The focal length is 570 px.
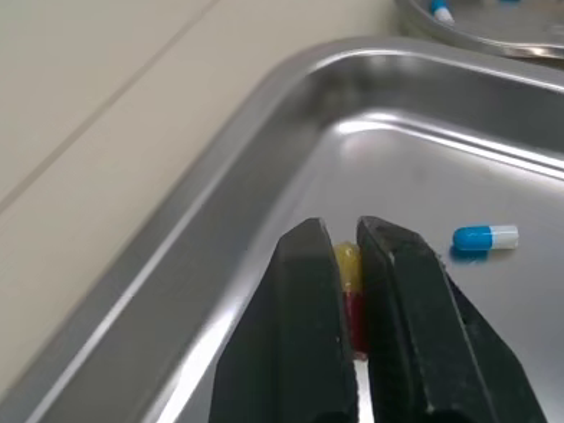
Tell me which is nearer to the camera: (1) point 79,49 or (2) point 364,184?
(2) point 364,184

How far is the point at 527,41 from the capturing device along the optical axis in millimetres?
243

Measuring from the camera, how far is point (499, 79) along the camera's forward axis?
0.191m

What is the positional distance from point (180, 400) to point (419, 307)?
3.84 inches

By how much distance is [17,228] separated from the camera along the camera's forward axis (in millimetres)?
192

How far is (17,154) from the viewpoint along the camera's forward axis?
0.702ft

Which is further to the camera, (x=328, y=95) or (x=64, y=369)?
(x=328, y=95)

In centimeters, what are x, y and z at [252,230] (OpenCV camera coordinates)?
(-0.9, 0.6, 17.8)

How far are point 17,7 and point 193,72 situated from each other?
11.2cm

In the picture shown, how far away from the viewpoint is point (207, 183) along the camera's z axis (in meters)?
0.163

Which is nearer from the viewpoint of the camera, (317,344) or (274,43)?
(317,344)

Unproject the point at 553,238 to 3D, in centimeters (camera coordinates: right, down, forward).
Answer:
(8.5, 0.8, 17.5)

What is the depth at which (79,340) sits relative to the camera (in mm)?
134

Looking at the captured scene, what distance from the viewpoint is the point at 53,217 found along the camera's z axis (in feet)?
0.635

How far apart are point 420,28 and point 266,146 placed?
0.279ft

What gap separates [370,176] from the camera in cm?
19.5
